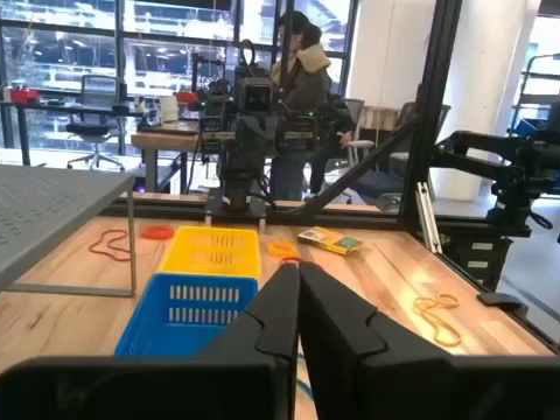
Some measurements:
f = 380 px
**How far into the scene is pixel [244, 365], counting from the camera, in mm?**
34 millimeters

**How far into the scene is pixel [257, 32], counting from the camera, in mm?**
3952 millimeters

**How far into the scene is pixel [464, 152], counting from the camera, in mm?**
892 millimeters

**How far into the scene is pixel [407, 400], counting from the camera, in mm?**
44 millimeters

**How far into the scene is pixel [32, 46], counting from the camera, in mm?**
3835 millimeters

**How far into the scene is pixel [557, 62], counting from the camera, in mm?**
4017 millimeters

